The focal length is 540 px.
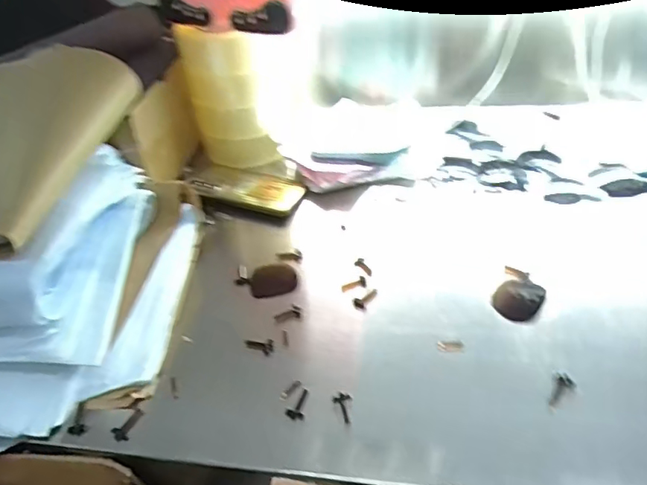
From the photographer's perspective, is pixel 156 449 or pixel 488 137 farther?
pixel 488 137

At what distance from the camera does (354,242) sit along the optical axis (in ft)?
2.041

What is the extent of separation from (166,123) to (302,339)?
1.206 ft

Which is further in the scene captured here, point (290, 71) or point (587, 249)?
point (290, 71)

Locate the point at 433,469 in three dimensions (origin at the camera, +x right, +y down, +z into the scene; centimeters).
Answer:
(8.6, 17.8, 42.6)

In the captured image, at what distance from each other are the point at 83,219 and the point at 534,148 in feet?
1.867

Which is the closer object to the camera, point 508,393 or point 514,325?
point 508,393

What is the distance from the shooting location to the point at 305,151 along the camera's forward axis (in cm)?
73.1

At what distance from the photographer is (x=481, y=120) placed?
2.631 feet

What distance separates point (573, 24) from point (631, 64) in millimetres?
115

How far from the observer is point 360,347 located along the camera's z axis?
507 millimetres

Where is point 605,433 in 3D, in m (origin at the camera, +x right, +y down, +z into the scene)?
(0.221, 0.149, 0.425)

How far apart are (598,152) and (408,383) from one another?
435mm

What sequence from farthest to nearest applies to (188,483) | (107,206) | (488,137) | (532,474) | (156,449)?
(488,137) > (107,206) > (188,483) > (156,449) > (532,474)

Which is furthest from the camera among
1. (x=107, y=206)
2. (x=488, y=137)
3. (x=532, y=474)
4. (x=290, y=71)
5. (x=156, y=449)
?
(x=290, y=71)

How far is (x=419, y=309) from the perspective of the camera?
0.538m

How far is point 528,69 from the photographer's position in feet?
2.948

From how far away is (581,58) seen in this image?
2.668 ft

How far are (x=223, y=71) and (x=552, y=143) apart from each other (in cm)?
44.8

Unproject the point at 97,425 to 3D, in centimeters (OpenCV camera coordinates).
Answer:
(-19.6, 15.9, 46.9)

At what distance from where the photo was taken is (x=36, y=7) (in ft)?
3.822

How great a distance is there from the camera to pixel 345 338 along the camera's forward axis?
51.6 centimetres

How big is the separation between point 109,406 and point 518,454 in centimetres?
34.3
